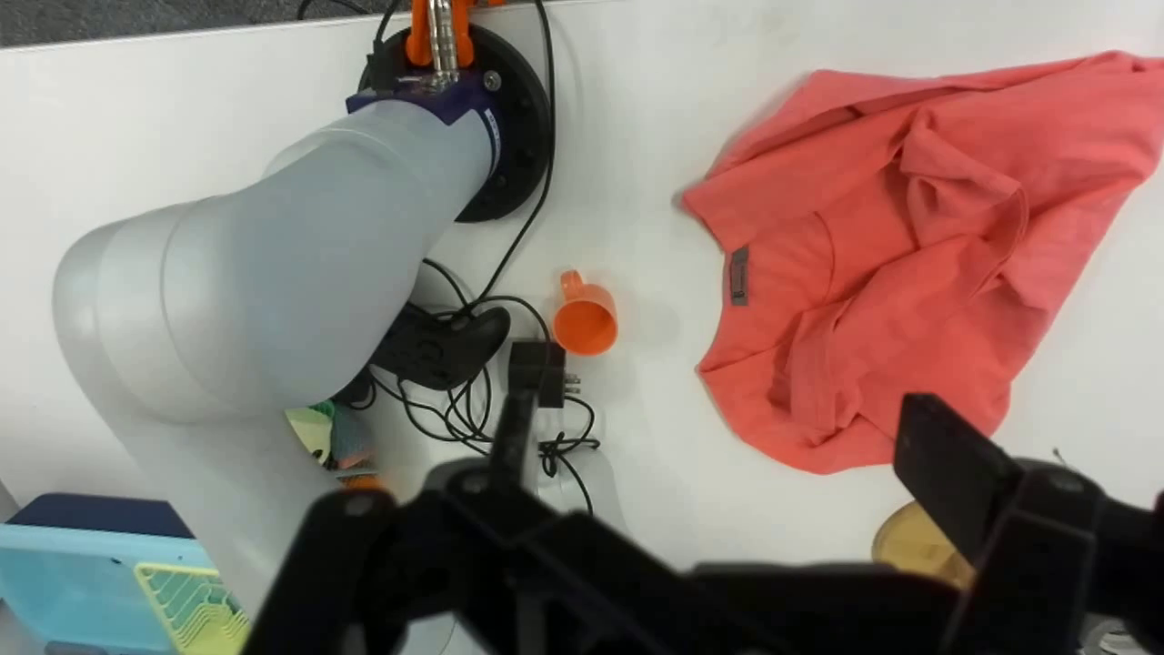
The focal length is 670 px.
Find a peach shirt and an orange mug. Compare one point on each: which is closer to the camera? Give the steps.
Peach shirt: pixel (908, 265), depth ~ 52.6 cm
Orange mug: pixel (585, 325), depth ~ 60.6 cm
Compare the depths: 52.6 < 60.6
Closer: peach shirt
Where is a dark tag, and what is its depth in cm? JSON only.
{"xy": [738, 277], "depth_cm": 57.8}
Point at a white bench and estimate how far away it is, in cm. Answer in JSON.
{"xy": [665, 118], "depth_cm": 52.6}
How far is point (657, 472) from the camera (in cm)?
71.8
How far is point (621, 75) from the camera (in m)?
0.514
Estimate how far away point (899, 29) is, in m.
0.467
